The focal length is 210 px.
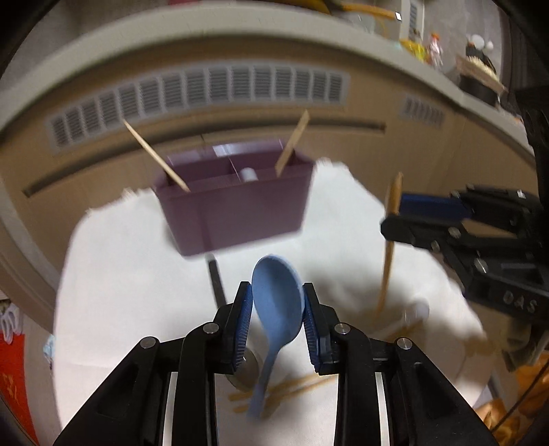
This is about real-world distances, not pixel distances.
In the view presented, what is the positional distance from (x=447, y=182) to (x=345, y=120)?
1.889 ft

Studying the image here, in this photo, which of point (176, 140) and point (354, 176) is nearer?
point (176, 140)

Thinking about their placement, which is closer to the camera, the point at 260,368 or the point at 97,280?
the point at 260,368

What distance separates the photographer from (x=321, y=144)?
1.397ft

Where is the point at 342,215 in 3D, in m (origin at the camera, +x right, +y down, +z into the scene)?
(0.113, -0.028, 0.342)

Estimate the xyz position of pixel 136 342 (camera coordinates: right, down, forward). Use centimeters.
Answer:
(-15.1, 12.0, 17.0)

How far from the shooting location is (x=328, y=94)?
1.128ft

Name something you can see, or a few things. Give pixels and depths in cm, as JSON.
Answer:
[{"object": "blue spoon", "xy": [276, 302], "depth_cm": 10.9}, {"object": "purple divided organizer", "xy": [237, 202], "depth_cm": 22.9}, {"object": "black utensil handle", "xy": [216, 278], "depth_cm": 24.1}]

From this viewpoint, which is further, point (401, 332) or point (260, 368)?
point (401, 332)

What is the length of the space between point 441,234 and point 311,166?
0.177m

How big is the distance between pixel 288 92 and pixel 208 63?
0.494 ft

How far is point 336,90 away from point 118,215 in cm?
48.0

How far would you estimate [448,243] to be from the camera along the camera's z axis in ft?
0.270

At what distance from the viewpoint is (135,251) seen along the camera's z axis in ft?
0.843

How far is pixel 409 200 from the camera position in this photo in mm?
131

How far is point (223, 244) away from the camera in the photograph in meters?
0.265

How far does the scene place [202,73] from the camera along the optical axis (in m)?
0.248

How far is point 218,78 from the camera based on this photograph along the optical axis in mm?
264
